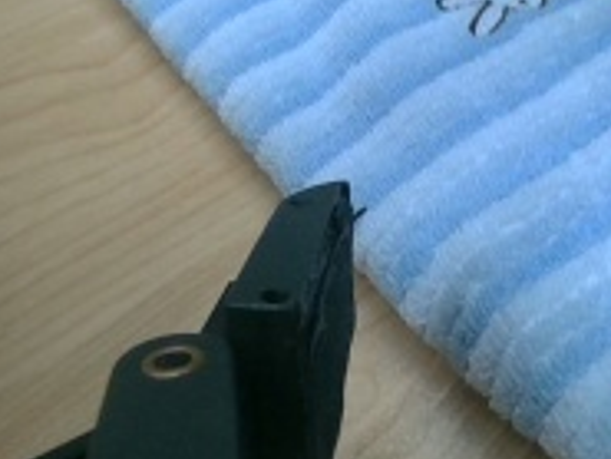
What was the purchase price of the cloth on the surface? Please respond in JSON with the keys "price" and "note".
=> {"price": null, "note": "The price cannot be determined from the photo."}
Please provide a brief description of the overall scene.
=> A soft, ridged blue textile lies on a light wood-grain surface, occupying the upper right of the view. A dark gripper extends from the bottom of the image towards the edge of the fabric. Part of an outlined design is visible on the fabric near the top of the image.
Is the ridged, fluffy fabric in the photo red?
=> No, it is light blue.
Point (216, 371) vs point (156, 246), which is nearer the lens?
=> point (216, 371)
